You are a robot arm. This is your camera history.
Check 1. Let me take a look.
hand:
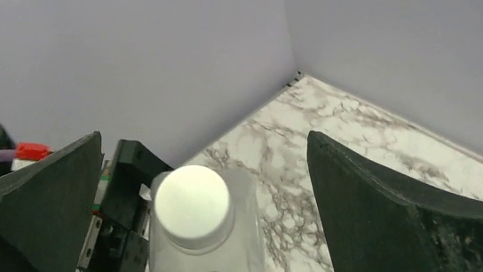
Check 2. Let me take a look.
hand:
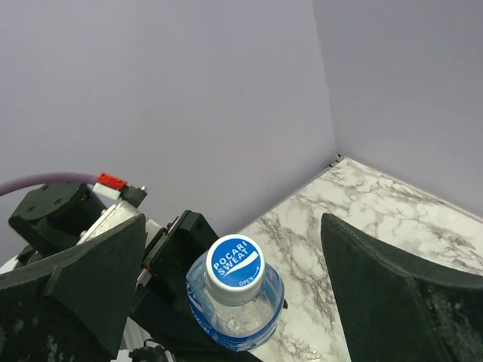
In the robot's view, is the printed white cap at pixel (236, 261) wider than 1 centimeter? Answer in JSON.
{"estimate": true}
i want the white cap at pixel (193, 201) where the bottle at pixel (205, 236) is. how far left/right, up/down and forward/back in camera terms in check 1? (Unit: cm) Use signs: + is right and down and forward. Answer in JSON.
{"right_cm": 0.6, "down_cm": 1.6, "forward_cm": -0.5}
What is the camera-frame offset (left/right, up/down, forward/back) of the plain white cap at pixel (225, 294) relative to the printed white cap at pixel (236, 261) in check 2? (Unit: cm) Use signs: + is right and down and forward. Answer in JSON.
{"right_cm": -0.5, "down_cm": 1.5, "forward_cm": -0.4}
